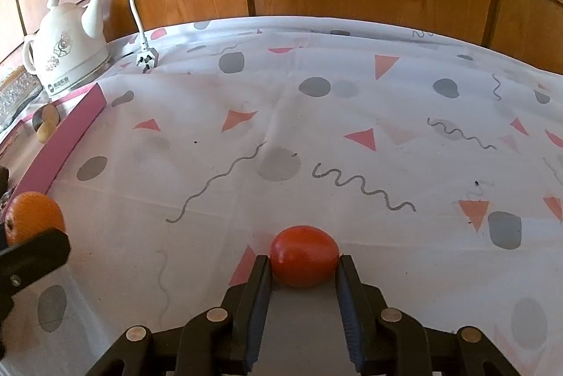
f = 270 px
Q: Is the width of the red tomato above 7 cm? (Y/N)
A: N
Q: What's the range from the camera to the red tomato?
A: From the lens, the red tomato is about 10.7 cm away.
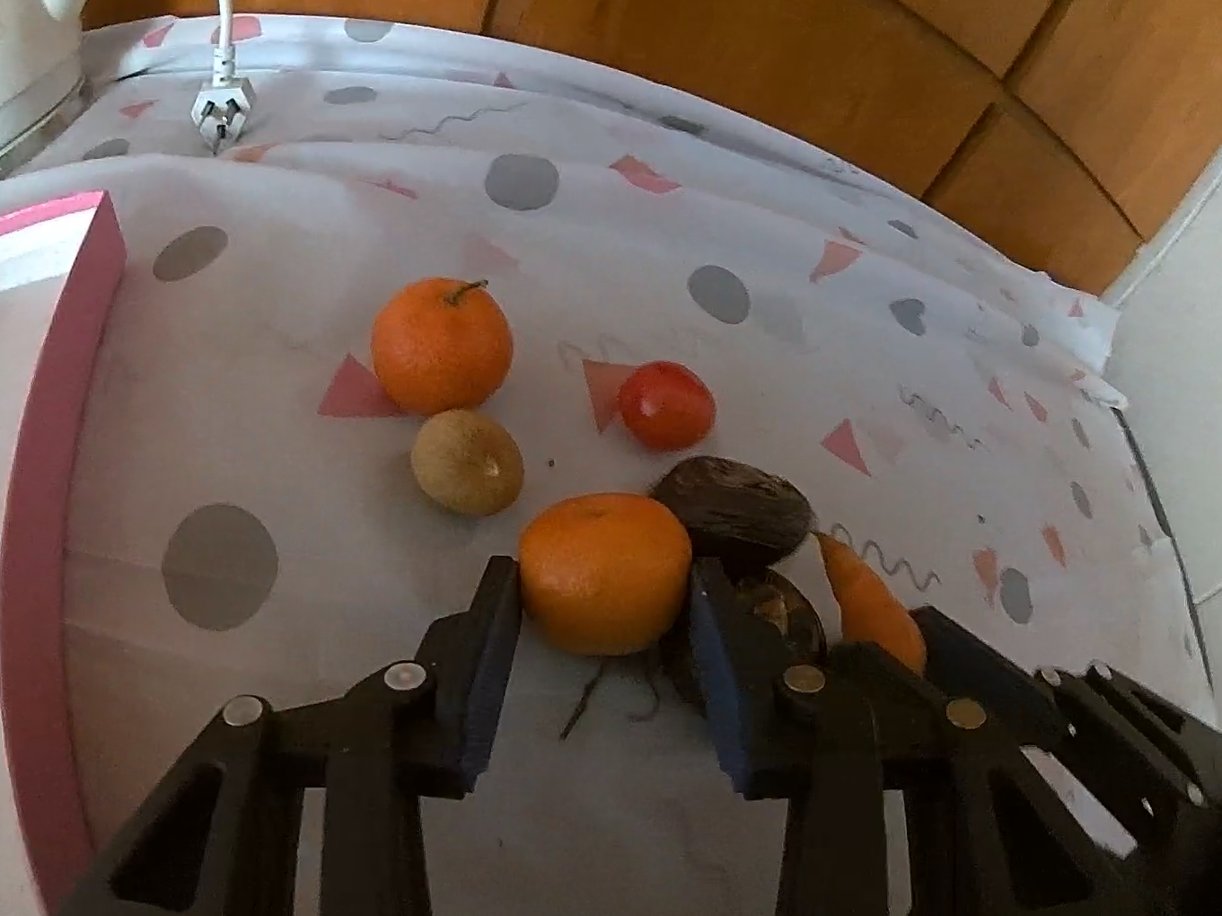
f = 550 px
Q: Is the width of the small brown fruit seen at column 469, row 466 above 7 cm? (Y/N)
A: N
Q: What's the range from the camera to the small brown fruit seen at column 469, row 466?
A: From the lens, the small brown fruit seen at column 469, row 466 is about 12.4 cm away.
